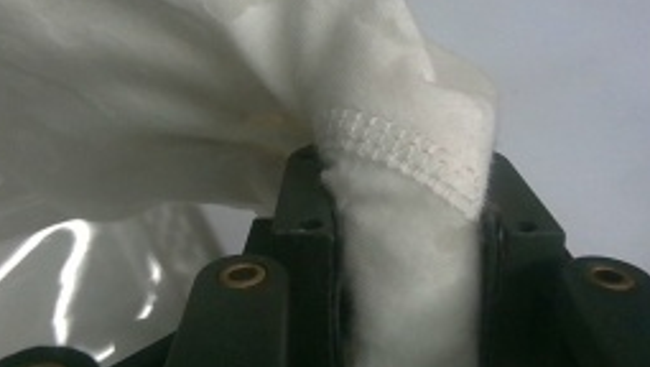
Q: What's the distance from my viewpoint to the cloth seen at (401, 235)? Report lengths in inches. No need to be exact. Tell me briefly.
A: 3 in or so.
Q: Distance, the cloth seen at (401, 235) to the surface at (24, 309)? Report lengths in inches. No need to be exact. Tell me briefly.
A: Around 10 in, point to point.
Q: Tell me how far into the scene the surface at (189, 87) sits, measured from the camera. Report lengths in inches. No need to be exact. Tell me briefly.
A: 4 in from the camera.
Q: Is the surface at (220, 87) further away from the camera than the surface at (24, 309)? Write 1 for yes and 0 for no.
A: 0
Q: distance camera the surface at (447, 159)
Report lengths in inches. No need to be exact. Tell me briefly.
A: Somewhere near 3 in.
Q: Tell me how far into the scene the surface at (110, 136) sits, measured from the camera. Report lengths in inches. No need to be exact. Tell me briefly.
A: 5 in from the camera.
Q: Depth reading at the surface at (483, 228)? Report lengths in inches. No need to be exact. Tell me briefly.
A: Depth: 3 in.
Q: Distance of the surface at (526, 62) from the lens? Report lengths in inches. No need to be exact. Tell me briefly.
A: 18 in or so.
